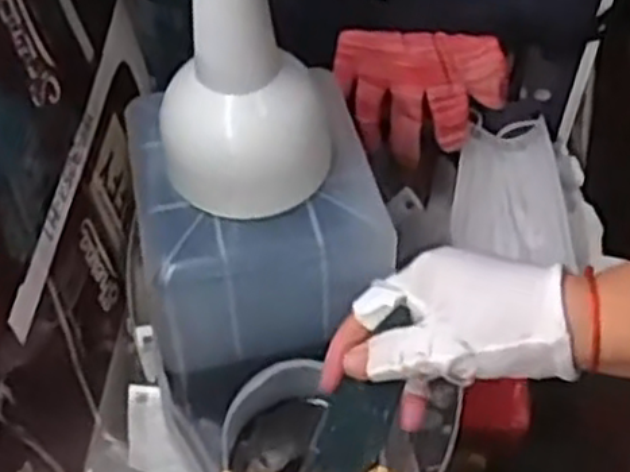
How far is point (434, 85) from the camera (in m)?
0.63
